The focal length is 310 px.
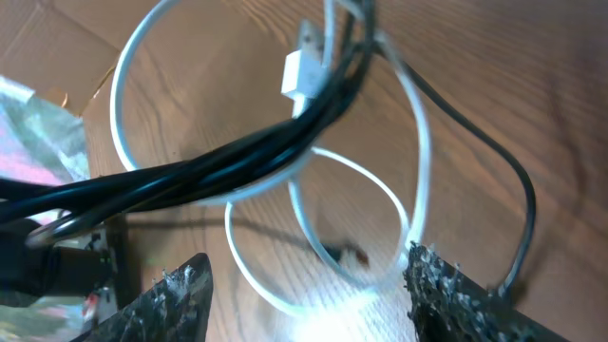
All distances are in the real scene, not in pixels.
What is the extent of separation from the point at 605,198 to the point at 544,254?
0.164ft

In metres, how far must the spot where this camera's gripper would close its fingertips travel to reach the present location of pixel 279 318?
0.219

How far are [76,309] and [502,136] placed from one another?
0.526 m

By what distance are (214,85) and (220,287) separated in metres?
0.311

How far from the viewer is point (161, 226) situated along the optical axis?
439mm

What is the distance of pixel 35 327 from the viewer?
1.219ft

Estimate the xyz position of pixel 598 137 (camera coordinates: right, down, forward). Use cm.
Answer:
(19.9, -2.2, 20.4)

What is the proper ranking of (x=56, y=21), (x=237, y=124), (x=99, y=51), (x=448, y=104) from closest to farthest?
(x=448, y=104), (x=237, y=124), (x=56, y=21), (x=99, y=51)

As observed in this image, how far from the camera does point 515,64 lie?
250 millimetres

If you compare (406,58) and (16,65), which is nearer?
(406,58)

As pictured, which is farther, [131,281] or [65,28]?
[65,28]

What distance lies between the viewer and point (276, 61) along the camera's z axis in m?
0.427

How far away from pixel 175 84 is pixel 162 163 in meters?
0.167

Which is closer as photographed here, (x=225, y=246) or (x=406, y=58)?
(x=406, y=58)

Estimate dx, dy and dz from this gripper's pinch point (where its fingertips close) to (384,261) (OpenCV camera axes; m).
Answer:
(0.068, 0.041, 0.158)

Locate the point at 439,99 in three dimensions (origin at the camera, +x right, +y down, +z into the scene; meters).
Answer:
(0.124, -0.063, 0.276)

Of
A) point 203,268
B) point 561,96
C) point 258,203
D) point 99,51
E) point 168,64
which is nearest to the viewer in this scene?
point 203,268

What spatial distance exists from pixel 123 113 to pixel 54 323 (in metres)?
0.422

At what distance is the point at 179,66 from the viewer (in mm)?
591

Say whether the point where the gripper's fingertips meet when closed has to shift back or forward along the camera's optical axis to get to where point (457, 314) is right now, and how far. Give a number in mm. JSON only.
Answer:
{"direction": "back", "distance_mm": 25}

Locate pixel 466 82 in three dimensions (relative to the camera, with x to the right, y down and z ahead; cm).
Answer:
(14.4, -7.6, 26.7)

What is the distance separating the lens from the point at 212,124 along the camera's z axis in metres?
0.458

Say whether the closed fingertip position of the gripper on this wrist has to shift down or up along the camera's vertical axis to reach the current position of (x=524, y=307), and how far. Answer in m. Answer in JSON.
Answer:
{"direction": "down", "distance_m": 0.053}

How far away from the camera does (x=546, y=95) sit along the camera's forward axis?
230mm

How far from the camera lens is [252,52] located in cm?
46.7

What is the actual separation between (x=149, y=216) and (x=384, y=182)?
0.364m

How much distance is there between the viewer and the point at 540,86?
0.769 ft
